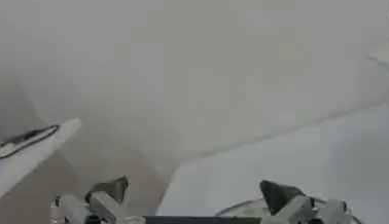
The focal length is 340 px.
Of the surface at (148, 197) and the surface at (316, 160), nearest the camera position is the surface at (316, 160).
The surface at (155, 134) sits 32.0in from the camera.
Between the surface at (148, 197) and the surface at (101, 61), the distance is 14.6in.
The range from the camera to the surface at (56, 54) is 30.6in.
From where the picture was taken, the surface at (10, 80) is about 32.4in away.
